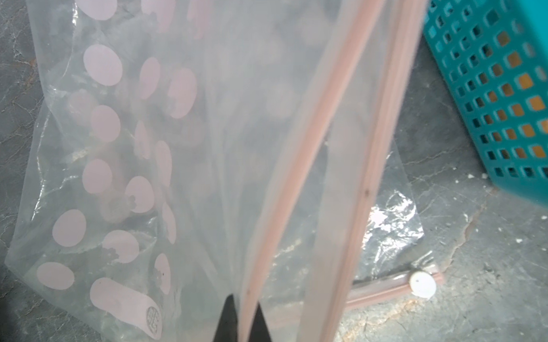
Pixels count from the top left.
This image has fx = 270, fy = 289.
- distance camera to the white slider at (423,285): 202 millimetres
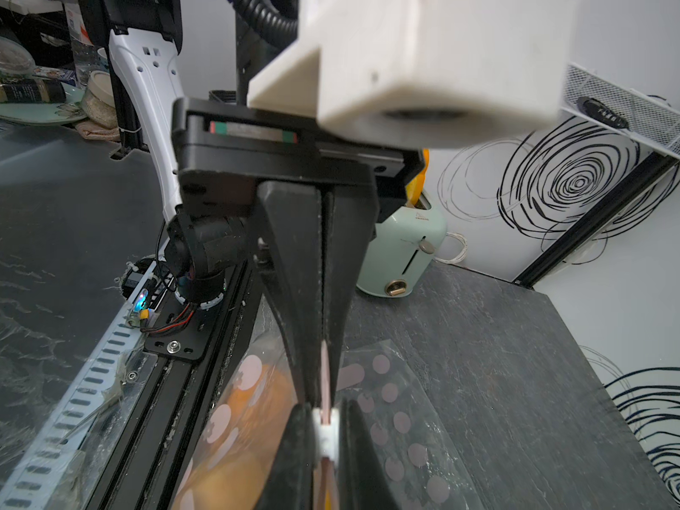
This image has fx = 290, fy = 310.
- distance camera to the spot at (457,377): 486 millimetres
